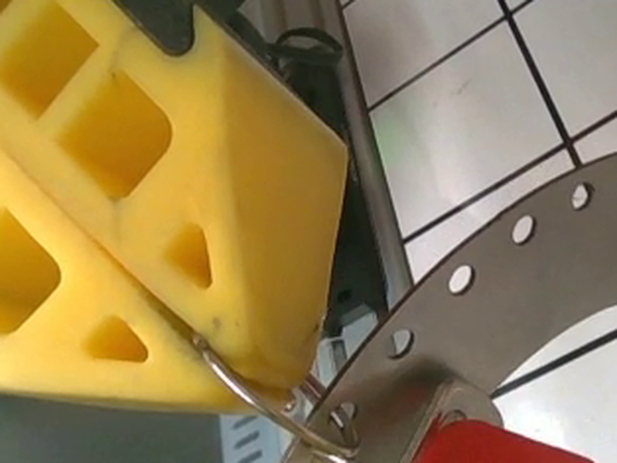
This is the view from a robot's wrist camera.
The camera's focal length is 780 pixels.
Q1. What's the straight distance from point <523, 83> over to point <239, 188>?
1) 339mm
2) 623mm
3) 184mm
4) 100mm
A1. 1)

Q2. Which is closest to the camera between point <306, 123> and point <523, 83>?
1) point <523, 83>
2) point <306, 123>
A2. 2)

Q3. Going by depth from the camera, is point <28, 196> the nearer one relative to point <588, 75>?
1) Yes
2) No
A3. 1)

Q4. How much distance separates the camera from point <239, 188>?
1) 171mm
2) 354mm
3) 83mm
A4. 3)

